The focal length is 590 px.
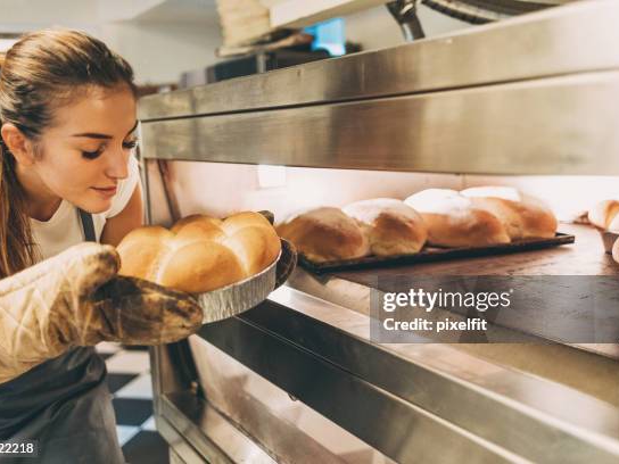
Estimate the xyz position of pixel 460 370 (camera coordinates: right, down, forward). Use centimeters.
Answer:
(18, 17, 71)

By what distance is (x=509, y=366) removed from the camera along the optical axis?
28.6 inches

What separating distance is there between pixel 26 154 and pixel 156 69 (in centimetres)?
512

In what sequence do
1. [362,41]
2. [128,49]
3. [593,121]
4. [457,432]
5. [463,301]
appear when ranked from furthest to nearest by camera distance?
[128,49]
[362,41]
[463,301]
[457,432]
[593,121]

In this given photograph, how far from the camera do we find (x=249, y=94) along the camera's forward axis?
3.08 ft

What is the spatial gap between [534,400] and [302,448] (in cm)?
58

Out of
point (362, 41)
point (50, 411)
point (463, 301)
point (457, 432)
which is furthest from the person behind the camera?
point (362, 41)

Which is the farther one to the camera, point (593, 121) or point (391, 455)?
point (391, 455)

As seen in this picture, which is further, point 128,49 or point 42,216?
point 128,49

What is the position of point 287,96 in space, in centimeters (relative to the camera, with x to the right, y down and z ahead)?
(-3, -20, 84)

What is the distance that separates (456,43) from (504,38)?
55 millimetres

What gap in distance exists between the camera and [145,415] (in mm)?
2573

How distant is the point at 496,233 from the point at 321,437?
56cm

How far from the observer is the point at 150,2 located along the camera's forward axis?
16.1 feet

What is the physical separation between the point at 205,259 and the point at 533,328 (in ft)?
1.46

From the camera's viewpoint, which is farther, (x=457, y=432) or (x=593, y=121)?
(x=457, y=432)

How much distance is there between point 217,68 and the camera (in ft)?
10.2

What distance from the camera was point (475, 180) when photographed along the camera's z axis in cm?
168

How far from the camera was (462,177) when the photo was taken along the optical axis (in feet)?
5.52

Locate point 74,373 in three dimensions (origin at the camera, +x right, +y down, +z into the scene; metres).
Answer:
(-0.54, 0.32, 1.34)

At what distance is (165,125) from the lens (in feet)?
4.15

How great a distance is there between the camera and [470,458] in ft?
2.13

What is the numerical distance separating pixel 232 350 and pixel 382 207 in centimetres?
46
